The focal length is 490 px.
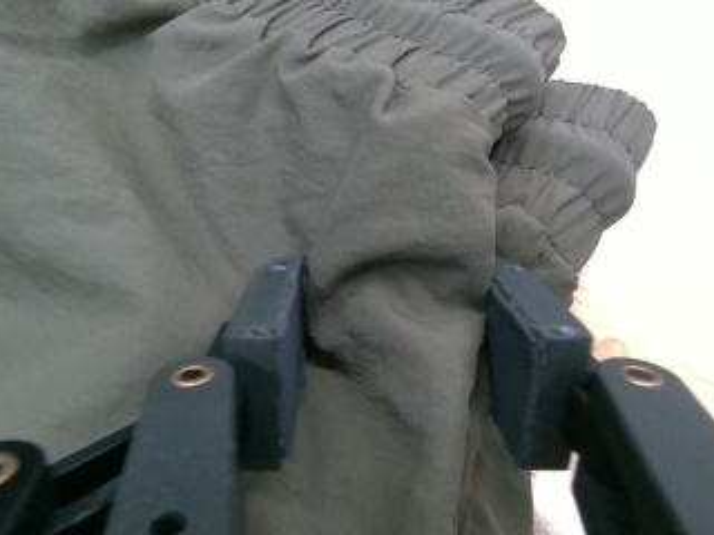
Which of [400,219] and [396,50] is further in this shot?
[396,50]

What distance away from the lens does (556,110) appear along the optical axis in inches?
4.75

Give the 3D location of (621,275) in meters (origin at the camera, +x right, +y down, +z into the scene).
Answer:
(0.065, 0.002, 0.120)

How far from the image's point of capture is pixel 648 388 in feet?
0.213

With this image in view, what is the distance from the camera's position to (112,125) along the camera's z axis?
14.2cm

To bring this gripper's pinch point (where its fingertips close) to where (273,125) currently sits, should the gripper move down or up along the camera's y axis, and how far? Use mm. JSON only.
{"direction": "up", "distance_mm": 43}

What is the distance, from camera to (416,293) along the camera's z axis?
3.65 inches

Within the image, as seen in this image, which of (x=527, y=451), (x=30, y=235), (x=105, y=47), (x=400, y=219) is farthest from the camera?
(x=105, y=47)

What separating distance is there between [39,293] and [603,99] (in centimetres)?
14.7

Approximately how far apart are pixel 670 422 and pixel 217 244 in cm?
9.6

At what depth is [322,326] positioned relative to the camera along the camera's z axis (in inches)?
3.72

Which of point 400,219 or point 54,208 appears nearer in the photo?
point 400,219

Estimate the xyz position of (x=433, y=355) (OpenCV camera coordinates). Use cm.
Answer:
(1.4, 1.6, 8.7)

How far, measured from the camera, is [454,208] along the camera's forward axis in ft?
0.313

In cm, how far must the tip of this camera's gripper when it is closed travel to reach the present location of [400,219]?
2.3

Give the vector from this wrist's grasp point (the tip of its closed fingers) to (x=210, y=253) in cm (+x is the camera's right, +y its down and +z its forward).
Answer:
(-4.2, -1.0, 0.5)

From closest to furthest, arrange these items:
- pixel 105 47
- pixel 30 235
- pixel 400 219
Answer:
pixel 400 219 < pixel 30 235 < pixel 105 47

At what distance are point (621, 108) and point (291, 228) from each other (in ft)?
0.274

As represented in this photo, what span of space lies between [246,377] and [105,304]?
0.193 feet

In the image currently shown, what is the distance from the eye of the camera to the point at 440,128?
0.103 m

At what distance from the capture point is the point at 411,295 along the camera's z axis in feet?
0.305

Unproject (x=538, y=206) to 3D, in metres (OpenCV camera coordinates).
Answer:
(0.038, -0.013, 0.103)

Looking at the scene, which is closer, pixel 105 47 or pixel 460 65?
pixel 460 65

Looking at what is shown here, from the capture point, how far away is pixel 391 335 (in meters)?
0.089

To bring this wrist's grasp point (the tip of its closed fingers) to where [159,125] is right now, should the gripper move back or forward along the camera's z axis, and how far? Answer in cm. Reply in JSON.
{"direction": "forward", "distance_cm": 2.5}

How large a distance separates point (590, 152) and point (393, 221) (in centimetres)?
4.9

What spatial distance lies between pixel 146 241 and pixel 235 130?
0.124 feet
